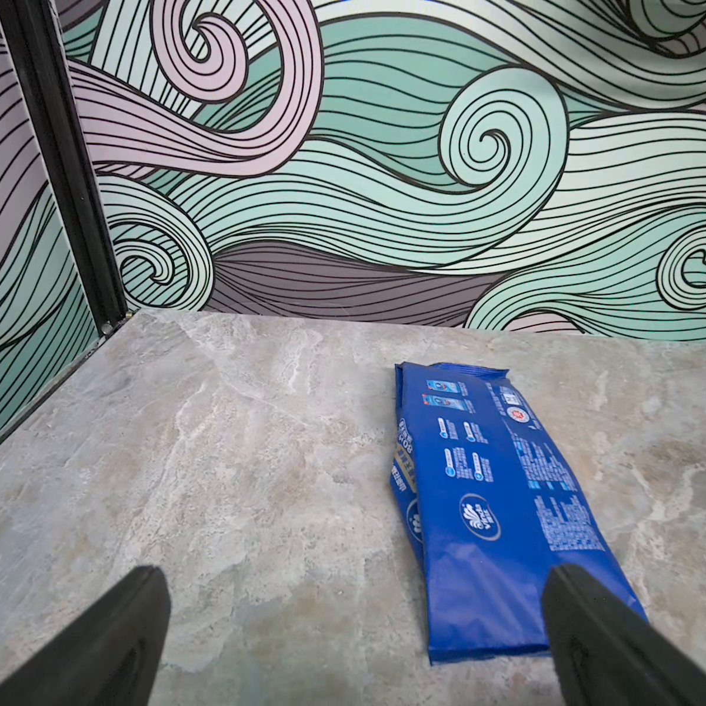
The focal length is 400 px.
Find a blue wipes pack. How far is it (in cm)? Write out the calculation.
Location: (494, 508)
Endpoints: (405, 522), (577, 484)
Size in pixels = √((577 − 405)² + (522 − 484)²) = 176 px
Real size ≈ 11.1 cm
Depth = focal length × real size ÷ size in pixels = 400 × 11.1 ÷ 176 = 25.2 cm
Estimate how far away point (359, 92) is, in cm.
40.2
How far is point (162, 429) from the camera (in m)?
0.314
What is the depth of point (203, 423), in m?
0.321
